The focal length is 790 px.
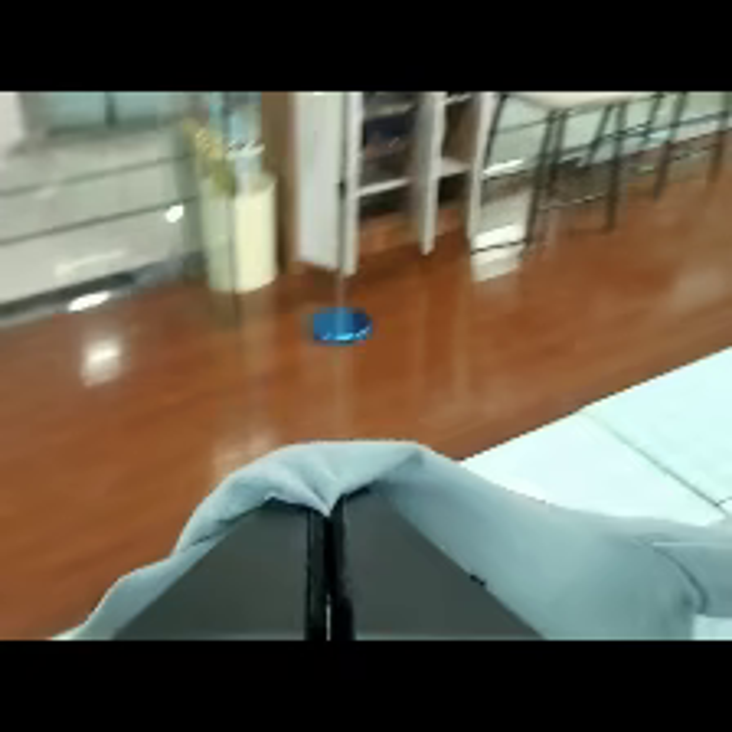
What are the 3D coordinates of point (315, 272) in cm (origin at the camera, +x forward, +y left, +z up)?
(326.3, 10.7, 44.0)

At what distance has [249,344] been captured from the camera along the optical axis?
9.206 feet

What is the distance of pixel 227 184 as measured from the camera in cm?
294.2

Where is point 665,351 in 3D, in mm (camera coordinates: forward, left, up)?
(2710, -1118, 95)

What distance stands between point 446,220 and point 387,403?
1.329m

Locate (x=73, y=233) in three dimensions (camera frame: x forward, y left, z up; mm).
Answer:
(2979, 1016, 552)

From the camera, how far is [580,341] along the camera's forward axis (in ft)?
9.111

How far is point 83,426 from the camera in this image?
2.430 metres

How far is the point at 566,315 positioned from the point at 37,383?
1902 mm

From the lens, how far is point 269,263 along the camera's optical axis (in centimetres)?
317.9

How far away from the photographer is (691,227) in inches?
140.30

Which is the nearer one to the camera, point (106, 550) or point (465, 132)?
point (106, 550)

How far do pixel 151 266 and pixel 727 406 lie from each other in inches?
96.70

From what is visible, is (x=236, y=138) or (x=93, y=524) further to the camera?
(x=236, y=138)

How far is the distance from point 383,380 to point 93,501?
0.995m

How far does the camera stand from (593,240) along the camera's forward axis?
3.462m

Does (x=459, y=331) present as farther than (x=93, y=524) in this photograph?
Yes

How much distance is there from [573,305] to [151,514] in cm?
177.0

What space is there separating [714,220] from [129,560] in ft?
9.913

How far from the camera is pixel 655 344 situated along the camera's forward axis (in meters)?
2.749

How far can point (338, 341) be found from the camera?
2812mm
